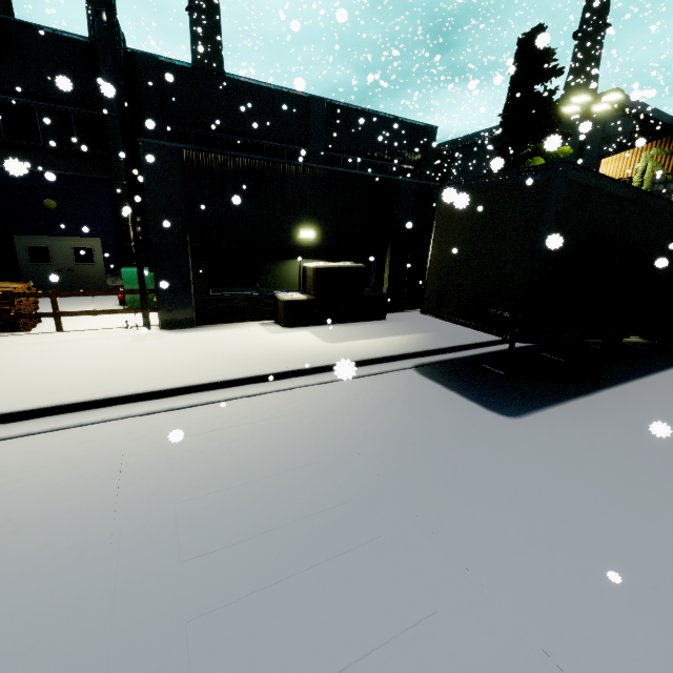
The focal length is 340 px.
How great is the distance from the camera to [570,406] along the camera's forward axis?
668 centimetres

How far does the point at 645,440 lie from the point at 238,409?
6906 mm

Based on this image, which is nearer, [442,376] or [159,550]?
[159,550]

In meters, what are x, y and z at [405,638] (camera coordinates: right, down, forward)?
(0.54, 2.36, 2.62)

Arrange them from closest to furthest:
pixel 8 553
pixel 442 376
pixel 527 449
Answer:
pixel 8 553, pixel 527 449, pixel 442 376

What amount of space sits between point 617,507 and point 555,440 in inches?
58.0

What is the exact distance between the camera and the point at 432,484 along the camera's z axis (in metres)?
4.34

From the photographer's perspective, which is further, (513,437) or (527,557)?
(513,437)

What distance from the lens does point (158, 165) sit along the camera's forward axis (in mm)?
8789

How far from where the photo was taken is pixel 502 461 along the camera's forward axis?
15.9ft

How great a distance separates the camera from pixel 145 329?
24.2ft

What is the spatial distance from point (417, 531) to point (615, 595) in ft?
5.76

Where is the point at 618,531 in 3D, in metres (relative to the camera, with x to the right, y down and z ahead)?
(3.12, 2.16, 3.72)

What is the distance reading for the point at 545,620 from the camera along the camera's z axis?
2797 millimetres

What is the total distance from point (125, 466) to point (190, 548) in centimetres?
181

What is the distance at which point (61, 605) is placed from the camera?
2.76 m

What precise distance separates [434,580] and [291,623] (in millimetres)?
1322

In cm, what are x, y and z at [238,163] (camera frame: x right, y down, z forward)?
(-287, -506, 984)

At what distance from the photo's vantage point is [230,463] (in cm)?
460

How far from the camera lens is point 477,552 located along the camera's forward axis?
3395 mm

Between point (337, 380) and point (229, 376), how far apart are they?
2.25 m

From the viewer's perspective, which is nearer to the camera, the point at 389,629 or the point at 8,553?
the point at 389,629

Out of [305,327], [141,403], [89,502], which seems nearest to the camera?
[89,502]
